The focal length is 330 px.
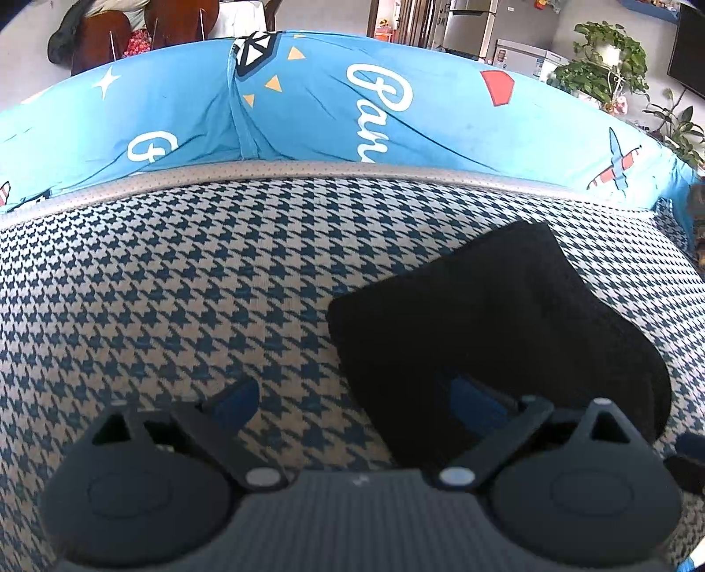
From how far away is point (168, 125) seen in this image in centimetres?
31.1

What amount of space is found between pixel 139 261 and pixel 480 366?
0.293m

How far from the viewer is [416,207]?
1.121 feet

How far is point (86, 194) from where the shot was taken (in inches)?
11.95

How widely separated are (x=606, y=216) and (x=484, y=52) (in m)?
1.961

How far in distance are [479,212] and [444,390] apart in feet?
0.811

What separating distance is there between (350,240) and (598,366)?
0.238 metres

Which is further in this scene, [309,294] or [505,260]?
[309,294]

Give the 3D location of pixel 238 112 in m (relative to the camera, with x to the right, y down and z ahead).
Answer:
(-0.144, -0.228, 0.324)

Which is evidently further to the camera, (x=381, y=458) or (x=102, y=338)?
(x=102, y=338)

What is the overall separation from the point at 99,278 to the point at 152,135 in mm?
207

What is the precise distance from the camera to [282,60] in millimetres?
305

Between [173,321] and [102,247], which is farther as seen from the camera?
[102,247]

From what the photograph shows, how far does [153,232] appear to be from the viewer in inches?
10.80

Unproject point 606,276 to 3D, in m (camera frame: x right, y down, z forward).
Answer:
(0.303, -0.033, 0.320)

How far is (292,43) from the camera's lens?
0.300 meters

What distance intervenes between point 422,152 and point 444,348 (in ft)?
0.989

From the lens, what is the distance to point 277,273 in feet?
0.848

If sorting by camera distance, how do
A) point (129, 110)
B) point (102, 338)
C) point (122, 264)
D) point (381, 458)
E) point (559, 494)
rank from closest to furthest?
point (559, 494), point (381, 458), point (102, 338), point (122, 264), point (129, 110)

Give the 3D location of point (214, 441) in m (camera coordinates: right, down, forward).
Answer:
(-0.035, 0.033, 0.068)

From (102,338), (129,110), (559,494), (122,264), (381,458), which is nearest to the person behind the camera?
(559,494)

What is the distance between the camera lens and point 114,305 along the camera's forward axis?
0.217 meters

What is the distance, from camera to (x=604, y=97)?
105.4cm
